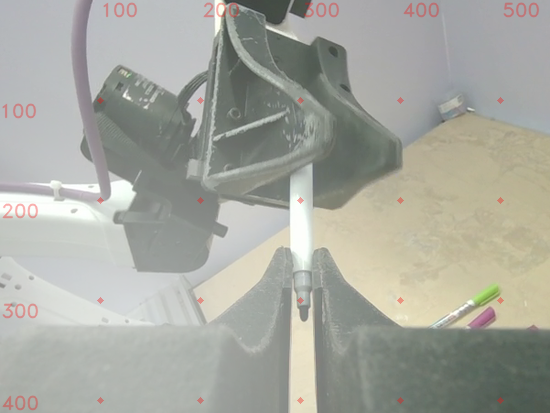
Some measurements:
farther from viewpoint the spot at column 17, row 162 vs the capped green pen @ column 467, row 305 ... The spot at column 17, row 162.
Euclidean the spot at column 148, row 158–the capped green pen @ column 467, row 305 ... 0.439m.
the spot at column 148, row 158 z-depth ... 0.296m.
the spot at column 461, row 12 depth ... 0.758m.
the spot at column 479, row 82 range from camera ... 0.808m.
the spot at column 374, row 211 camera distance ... 0.734m.
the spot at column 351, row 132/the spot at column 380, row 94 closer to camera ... The spot at column 351, row 132.
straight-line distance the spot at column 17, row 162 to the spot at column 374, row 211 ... 0.583m.
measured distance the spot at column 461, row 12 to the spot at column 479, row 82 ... 0.147m.
